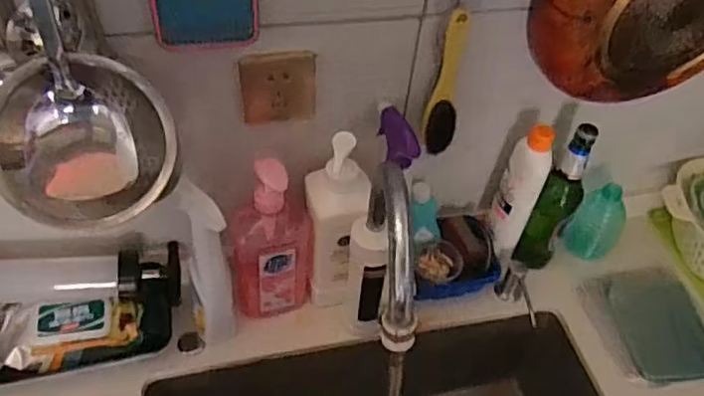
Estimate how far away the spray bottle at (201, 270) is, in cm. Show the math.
Edge pixels: (187, 177), (213, 343)
True span across the line of sight: about 21.0 cm
Span in the image = sqrt((213 - 187)^2 + (343 - 177)^2) = 168 px
Focal length: about 600 px
Distance from the camera = focal length * true span / span in the image = 600 * 21.0 / 168 = 75.0 cm
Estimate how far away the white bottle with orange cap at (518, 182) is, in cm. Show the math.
Edge pixels: (551, 126), (496, 255)
True span across the line of sight: about 19.6 cm
Span in the image = sqrt((551 - 496)^2 + (255 - 126)^2) = 140 px
Distance from the camera = focal length * true span / span in the image = 600 * 19.6 / 140 = 84.0 cm
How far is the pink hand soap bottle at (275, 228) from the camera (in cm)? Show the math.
Edge pixels: (264, 158), (277, 315)
True span across the line of sight: about 20.2 cm
Span in the image = sqrt((277 - 264)^2 + (315 - 158)^2) = 158 px
Distance from the camera = focal length * true span / span in the image = 600 * 20.2 / 158 = 76.7 cm
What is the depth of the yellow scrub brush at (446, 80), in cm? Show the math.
Edge pixels: (455, 8), (435, 155)
True span across the line of sight: about 17.7 cm
Span in the image = sqrt((455 - 435)^2 + (155 - 8)^2) = 148 px
Distance from the camera = focal length * true span / span in the image = 600 * 17.7 / 148 = 71.8 cm
